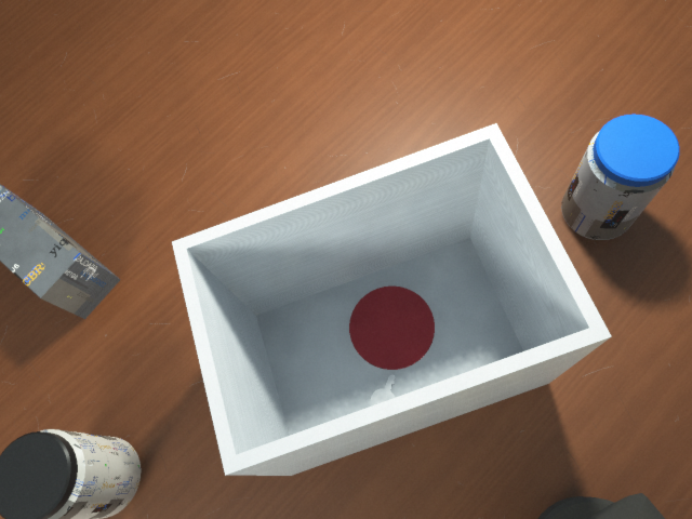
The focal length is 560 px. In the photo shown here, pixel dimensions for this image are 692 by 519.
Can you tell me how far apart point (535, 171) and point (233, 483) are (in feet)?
1.701

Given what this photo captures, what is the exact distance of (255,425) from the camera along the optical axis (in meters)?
0.499

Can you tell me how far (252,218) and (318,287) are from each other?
0.656ft

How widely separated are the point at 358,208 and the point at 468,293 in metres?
0.211

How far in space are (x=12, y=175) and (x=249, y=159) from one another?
35.8 cm

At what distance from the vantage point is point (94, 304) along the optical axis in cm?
71.1

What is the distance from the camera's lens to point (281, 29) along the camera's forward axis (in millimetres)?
845

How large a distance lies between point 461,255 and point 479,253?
22mm

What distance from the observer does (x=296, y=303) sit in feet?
2.235

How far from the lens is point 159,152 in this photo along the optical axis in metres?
0.793

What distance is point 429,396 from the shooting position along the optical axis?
0.412 meters

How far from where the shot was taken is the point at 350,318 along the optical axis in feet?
2.171

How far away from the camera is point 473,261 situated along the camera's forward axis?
0.672 m

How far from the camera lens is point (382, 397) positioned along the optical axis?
24.60 inches

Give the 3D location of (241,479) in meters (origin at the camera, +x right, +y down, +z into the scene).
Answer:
(-0.116, 0.244, 0.618)

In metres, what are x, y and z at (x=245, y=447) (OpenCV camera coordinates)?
(-0.080, 0.150, 0.447)

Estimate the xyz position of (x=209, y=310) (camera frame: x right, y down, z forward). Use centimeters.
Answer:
(-11.8, 4.4, 48.3)

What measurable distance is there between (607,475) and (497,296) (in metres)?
0.213
